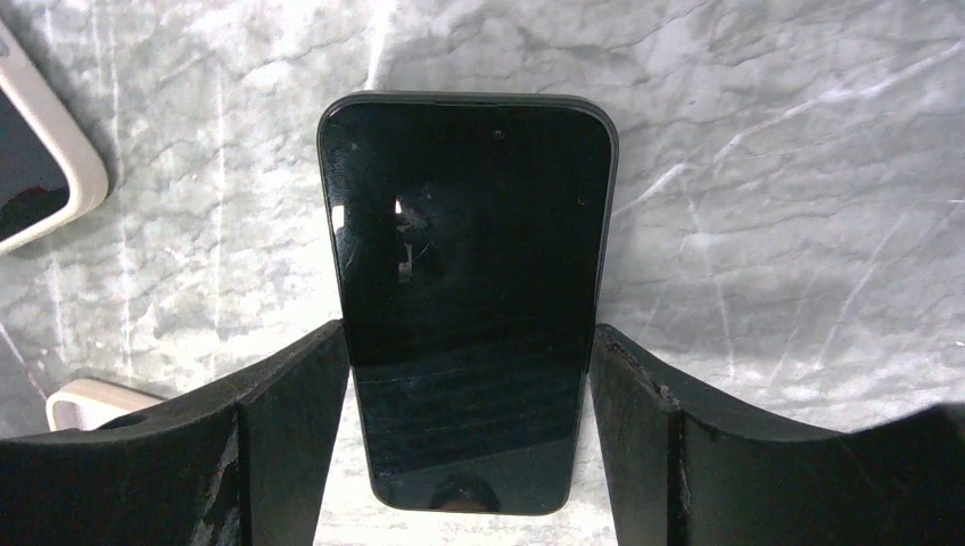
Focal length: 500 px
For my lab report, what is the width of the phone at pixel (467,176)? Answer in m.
0.070 meters

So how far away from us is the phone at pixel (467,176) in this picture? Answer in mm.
117 millimeters

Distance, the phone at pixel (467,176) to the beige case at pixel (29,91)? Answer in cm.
12.9 centimeters

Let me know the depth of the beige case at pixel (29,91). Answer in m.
0.138 meters

